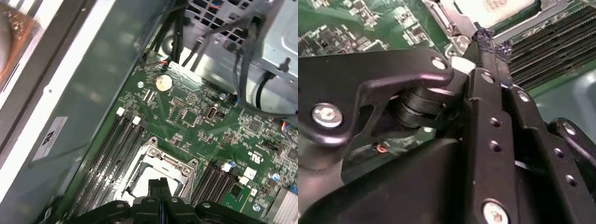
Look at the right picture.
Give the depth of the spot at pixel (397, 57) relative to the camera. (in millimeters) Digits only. 103
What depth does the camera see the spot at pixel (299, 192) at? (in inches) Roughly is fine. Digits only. 3
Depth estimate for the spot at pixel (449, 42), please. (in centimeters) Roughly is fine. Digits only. 22
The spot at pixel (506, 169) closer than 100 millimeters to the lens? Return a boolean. true
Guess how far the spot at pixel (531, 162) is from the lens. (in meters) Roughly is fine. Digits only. 0.10
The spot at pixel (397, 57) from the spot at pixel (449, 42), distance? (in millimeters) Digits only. 122
